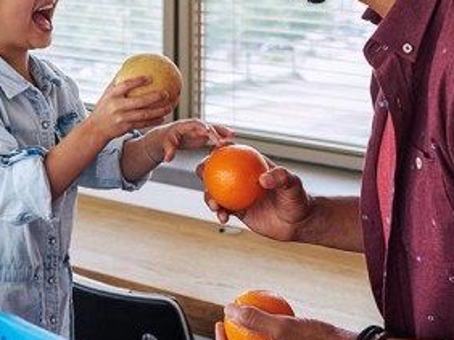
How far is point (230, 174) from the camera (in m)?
1.666
